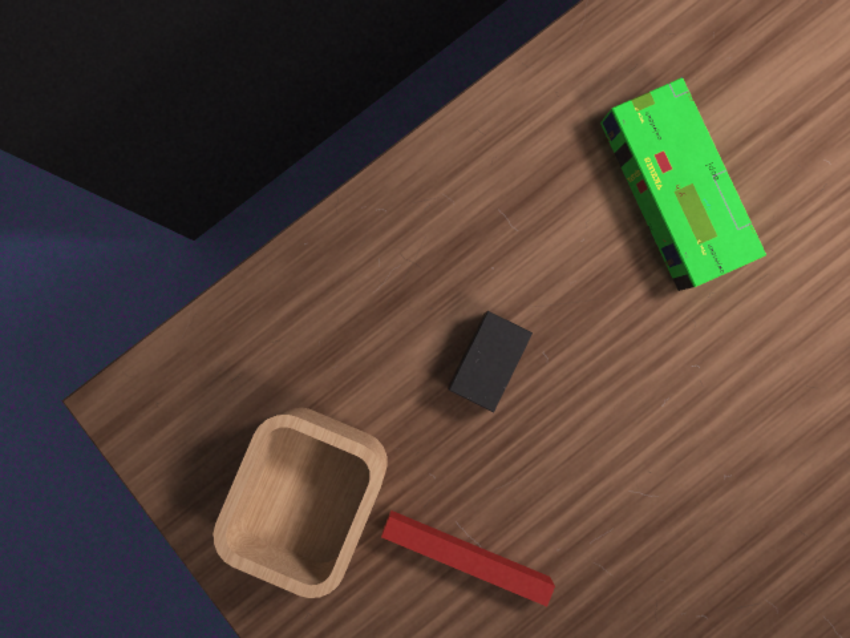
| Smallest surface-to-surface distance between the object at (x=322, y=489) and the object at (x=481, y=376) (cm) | 6.2 |
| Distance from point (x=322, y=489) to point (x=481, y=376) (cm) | 13.7 |
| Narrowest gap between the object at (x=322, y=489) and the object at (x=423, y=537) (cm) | 1.4 |
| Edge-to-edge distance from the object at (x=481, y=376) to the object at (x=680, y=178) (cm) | 11.2 |
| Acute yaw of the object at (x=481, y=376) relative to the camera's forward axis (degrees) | 26 |
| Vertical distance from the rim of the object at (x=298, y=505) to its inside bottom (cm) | 4.1 |
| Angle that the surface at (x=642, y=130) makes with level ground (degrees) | 0 |
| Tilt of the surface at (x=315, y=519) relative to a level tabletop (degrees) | 0 |
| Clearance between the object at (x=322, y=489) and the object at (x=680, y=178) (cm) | 24.0 |
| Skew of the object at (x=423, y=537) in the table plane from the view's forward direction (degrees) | 68 |
